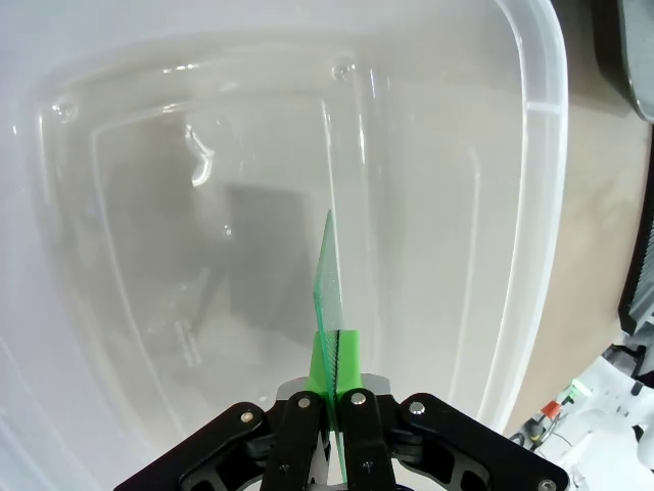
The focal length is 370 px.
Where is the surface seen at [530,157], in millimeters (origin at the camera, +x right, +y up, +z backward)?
(78, 36, -124)

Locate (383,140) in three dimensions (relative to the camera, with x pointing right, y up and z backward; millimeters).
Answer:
(32, 61, -198)

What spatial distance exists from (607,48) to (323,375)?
42.6 cm

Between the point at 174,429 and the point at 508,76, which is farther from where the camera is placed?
the point at 174,429

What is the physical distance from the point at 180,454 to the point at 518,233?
0.14 m

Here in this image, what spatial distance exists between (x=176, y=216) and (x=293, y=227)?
0.201 feet

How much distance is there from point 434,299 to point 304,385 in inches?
4.25

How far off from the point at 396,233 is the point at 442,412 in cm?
13.2

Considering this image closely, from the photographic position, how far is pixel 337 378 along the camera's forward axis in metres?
0.12

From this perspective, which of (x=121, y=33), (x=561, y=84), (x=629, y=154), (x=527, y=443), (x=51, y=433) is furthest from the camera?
(x=527, y=443)

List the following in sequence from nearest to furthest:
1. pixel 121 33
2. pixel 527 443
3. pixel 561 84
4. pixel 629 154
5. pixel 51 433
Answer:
1. pixel 561 84
2. pixel 121 33
3. pixel 51 433
4. pixel 629 154
5. pixel 527 443

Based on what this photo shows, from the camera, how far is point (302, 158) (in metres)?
0.18

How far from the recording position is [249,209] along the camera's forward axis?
18.1 centimetres

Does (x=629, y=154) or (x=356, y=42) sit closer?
(x=356, y=42)

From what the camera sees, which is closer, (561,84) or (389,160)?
(561,84)

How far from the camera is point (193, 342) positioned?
0.627 ft

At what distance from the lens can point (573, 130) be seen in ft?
0.92

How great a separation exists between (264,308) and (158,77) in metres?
0.13

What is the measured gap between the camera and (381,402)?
109 mm

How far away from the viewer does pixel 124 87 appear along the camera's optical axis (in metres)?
0.14

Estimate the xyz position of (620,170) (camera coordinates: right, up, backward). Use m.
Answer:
(0.366, 0.100, -0.351)

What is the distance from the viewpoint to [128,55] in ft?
0.43

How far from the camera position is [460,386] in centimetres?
19.4
